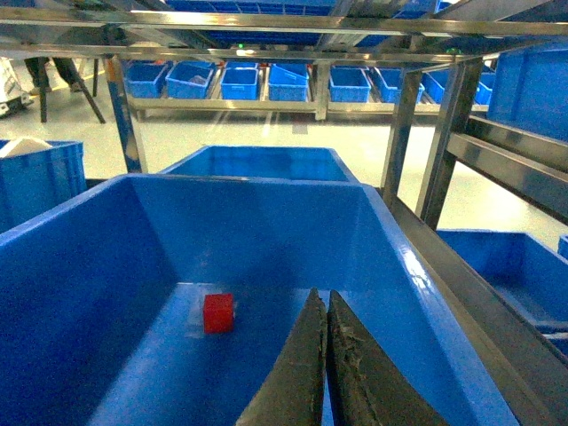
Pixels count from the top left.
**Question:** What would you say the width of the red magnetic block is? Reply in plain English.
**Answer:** From the image, the width of the red magnetic block is estimated at 1.4 inches.

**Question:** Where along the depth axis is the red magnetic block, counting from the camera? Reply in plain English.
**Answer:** The depth of the red magnetic block is 17.6 inches.

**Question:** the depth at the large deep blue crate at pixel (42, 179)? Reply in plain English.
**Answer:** The picture puts the large deep blue crate at pixel (42, 179) at a depth of 30.3 inches.

